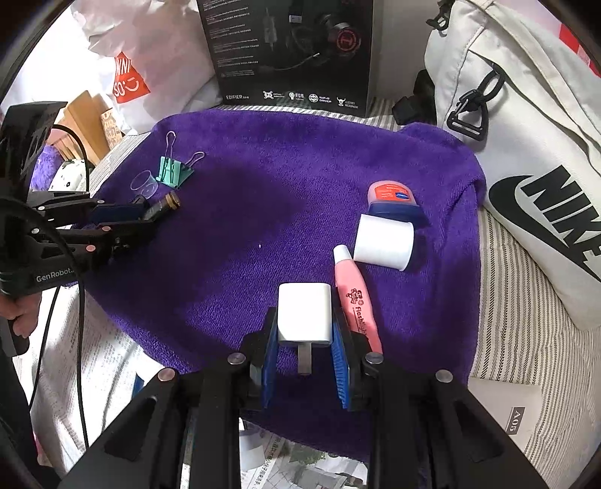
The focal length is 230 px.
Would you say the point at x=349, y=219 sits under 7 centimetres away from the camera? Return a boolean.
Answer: False
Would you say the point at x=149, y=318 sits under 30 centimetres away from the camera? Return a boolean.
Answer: True
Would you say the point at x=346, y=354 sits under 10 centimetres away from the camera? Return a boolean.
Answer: True
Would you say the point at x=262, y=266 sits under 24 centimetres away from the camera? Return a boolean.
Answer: True
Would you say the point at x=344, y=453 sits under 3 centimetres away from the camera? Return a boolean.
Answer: False
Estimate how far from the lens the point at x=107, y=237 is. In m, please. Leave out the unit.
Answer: 0.121
